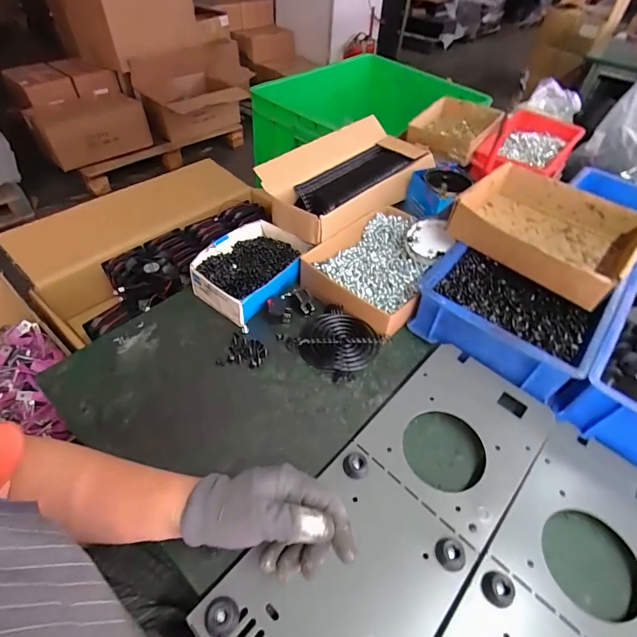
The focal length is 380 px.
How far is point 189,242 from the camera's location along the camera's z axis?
82.8cm

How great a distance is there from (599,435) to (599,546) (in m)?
0.115

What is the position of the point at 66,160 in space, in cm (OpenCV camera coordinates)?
(-130.0, -81.5, 194.6)

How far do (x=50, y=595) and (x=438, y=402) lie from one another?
1.215 ft

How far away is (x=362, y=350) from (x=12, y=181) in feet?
6.692

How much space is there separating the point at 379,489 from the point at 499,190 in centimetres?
51.0

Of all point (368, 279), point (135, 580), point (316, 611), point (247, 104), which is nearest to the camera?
point (316, 611)

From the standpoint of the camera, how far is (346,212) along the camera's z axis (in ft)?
1.868

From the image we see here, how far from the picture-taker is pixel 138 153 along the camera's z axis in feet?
6.572

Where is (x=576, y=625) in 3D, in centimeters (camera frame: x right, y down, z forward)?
(21.2, 25.2, 30.9)

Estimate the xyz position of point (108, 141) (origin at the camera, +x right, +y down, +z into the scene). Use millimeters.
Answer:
(-1084, -913, 1942)

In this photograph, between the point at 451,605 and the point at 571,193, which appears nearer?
the point at 451,605

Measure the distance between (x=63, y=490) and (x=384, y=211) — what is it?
556mm

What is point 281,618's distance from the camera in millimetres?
302

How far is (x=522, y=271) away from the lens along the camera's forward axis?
1.608 ft

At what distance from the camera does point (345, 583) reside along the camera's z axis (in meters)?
0.321

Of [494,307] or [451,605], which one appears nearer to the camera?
[451,605]

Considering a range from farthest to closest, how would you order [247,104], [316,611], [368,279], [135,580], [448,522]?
[247,104]
[368,279]
[135,580]
[448,522]
[316,611]

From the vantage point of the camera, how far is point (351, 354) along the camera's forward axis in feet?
1.560

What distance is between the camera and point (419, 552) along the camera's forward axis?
0.337 meters

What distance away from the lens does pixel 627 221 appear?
1.749 ft

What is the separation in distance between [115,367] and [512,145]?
794 mm

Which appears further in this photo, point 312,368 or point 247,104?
point 247,104
